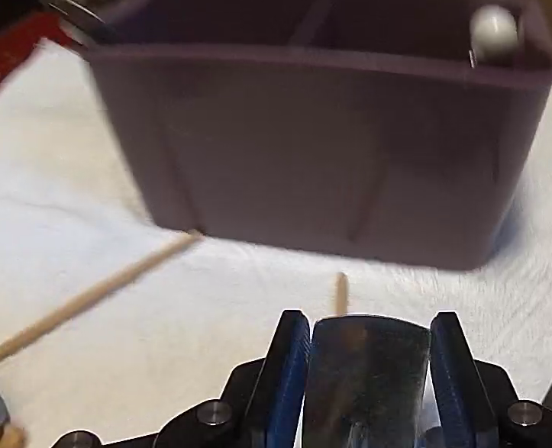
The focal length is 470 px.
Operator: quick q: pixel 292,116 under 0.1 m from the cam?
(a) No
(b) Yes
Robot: (a) No
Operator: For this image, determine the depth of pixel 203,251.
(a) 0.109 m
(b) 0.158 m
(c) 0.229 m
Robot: (c) 0.229 m
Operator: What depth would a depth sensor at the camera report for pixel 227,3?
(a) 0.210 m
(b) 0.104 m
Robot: (a) 0.210 m
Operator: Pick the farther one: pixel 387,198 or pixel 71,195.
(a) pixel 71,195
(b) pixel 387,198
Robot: (a) pixel 71,195
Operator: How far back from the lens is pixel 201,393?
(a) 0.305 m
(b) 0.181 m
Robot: (b) 0.181 m
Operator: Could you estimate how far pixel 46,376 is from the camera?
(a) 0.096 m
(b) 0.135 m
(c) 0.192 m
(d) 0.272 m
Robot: (c) 0.192 m
